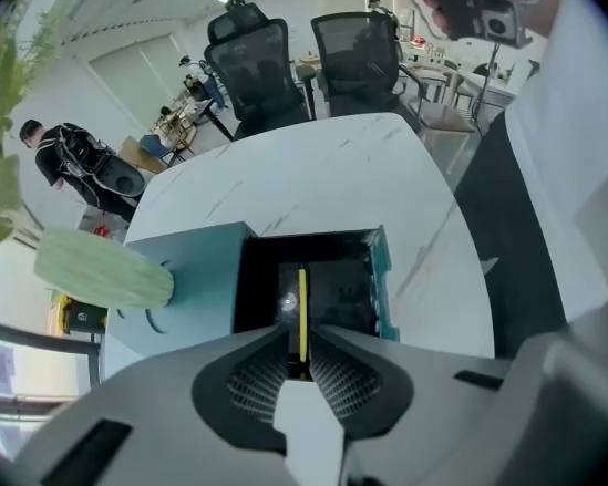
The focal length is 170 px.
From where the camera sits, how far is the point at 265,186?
0.264 meters

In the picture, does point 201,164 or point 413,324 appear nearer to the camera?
point 413,324

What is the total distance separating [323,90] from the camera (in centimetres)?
67.4

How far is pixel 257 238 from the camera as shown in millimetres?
162

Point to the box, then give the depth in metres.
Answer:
(337, 283), 0.182 metres

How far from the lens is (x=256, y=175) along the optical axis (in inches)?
11.03

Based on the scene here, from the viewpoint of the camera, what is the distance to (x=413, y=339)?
14.2 centimetres

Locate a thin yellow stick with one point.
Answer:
(301, 308)

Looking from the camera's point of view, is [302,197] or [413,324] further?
[302,197]

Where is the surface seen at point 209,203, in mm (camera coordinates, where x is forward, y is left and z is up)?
(279, 173, 74)

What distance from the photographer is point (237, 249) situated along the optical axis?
14.3 cm

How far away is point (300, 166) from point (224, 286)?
223 mm

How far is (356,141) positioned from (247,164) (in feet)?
0.684

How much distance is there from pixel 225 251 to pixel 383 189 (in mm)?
216

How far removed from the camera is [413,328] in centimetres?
14.6

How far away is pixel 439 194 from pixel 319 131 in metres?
0.245

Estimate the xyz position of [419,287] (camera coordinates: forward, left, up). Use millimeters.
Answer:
(161, -127, -49)

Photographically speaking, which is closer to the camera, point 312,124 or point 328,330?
point 328,330

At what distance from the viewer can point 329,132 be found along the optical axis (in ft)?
0.958
